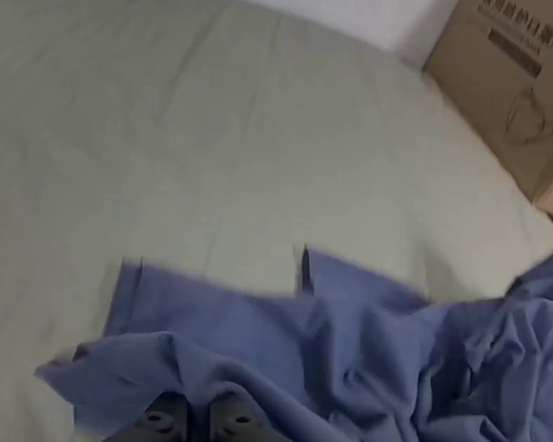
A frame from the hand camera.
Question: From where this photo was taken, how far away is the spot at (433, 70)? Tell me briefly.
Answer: Depth: 1.107 metres.

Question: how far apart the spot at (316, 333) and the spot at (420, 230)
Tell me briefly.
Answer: Approximately 0.250 metres.

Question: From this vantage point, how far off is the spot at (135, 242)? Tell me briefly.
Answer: About 0.290 metres.

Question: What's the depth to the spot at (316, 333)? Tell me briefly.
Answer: Looks like 0.271 metres.

